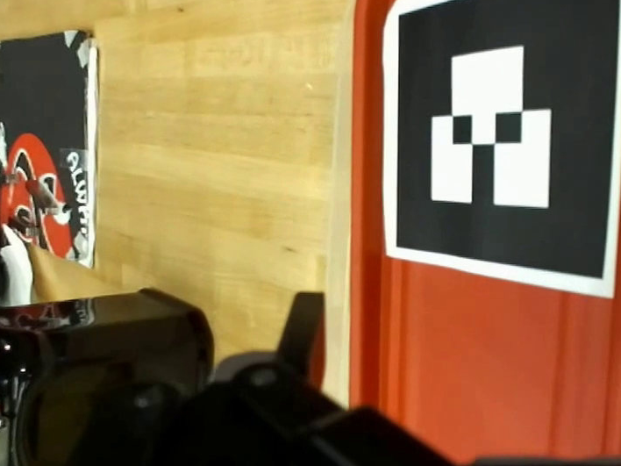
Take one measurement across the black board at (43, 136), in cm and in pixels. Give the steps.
Real size ≈ 21.4 cm
Edge pixels: (43, 36), (43, 247)
Size in pixels = 247 - 36 = 211 px
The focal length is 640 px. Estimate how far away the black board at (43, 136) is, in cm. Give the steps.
Distance from the camera = focal length · real size / size in pixels = 640 · 21.4 / 211 = 64.9 cm
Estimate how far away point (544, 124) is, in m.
0.189
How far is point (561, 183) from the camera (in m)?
0.186
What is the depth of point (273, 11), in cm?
39.8
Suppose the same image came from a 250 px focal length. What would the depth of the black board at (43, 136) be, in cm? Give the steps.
Distance from the camera = focal length · real size / size in pixels = 250 · 21.4 / 211 = 25.4 cm
